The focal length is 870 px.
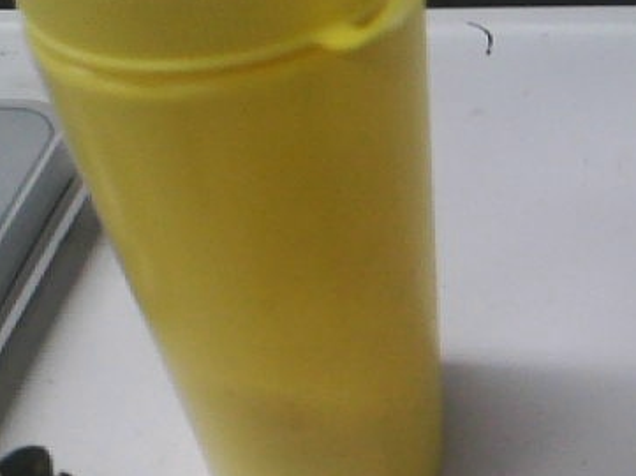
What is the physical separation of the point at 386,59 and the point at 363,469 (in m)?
0.102

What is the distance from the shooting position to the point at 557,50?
1.204ft

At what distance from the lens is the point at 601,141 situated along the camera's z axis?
0.320m

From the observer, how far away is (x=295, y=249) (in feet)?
0.465

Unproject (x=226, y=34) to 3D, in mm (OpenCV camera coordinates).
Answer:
(-12, -27, 115)

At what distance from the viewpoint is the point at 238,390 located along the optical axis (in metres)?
0.168

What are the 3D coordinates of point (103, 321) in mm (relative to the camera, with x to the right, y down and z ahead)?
(-70, 27, 283)

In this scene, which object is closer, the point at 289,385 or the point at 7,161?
the point at 289,385

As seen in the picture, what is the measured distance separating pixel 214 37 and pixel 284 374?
0.071 m

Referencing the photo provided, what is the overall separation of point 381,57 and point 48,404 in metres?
0.181

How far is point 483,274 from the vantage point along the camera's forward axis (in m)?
0.278

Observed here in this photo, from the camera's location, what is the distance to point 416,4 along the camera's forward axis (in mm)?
122

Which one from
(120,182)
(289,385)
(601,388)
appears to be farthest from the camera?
(601,388)

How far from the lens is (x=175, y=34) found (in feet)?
0.376

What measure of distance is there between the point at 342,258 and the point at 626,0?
0.292 m

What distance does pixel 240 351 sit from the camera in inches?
6.24

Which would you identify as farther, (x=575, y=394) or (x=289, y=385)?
(x=575, y=394)

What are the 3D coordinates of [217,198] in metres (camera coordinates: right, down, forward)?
(-0.015, -0.006, 0.133)

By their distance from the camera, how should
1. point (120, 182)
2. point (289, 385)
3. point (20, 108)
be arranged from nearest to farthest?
point (120, 182) → point (289, 385) → point (20, 108)

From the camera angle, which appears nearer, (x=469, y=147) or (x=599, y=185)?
(x=599, y=185)

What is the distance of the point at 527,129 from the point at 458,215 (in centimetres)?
5.5

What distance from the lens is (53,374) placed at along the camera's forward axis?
10.61 inches

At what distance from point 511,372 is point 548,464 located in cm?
3.1
